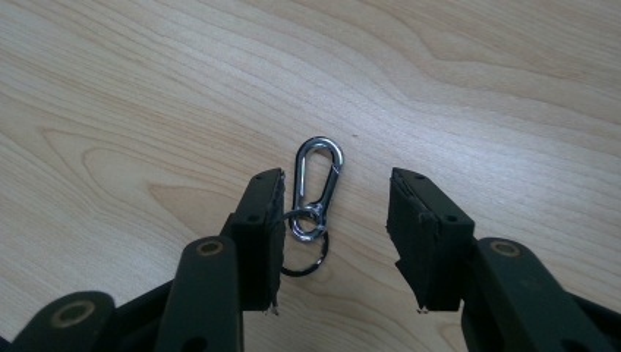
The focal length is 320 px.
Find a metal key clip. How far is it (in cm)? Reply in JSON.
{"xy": [314, 210], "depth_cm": 14.9}
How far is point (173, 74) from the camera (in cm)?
16.9
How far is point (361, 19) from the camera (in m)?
0.164
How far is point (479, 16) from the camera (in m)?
0.159
